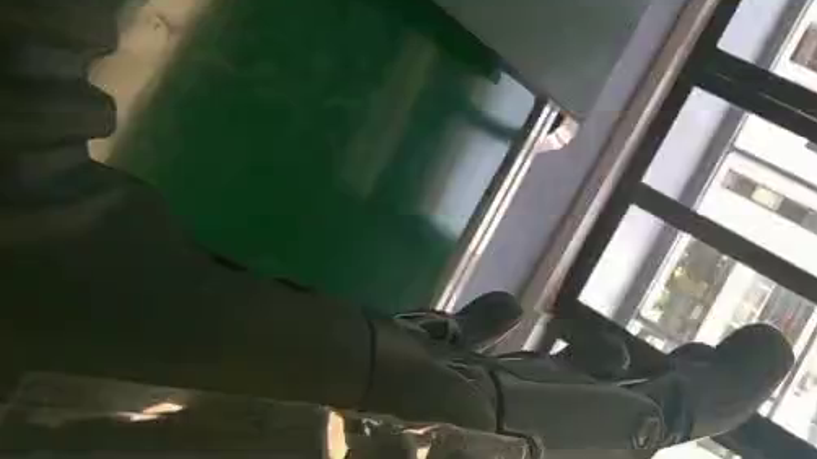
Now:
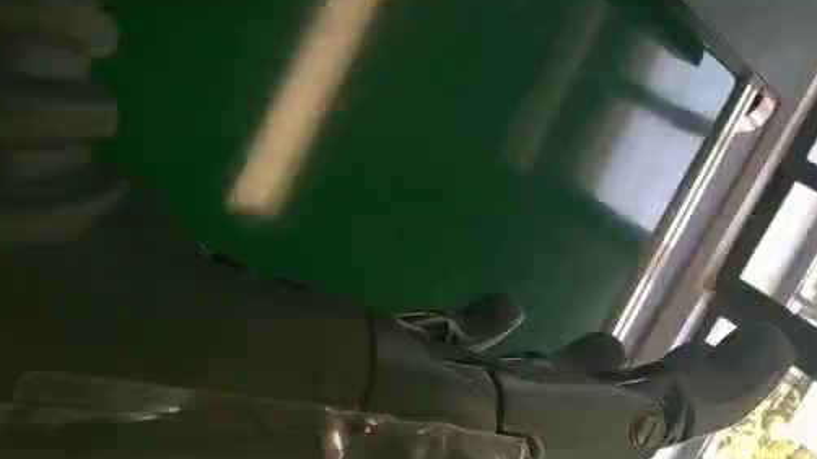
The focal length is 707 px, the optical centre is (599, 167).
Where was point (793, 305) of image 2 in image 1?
[633, 326]
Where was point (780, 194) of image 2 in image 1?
[616, 218]
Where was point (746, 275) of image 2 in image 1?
[584, 298]
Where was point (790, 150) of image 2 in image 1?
[625, 174]
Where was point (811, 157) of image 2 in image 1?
[646, 181]
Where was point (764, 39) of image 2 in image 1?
[554, 57]
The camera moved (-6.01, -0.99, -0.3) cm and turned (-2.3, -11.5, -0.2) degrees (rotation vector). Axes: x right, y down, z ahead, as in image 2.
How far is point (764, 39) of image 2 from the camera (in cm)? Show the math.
In image 1: (554, 57)
Lens distortion: small
Without the rotation = (554, 57) rotated by (2.3, 11.5, 0.2) degrees = (697, 27)
Shift in x = 697 - 764 = -67 px
Pixels from centre = 697 - 599 = 98 px
Depth = (focal length × move right - pixels from centre × move ahead) / shift = (707 × (-6.01) - 98 × (-0.3)) / (-67) = (-4249.07 - (-29.4)) / (-67) = -4219.67 / (-67) = 63.0 cm
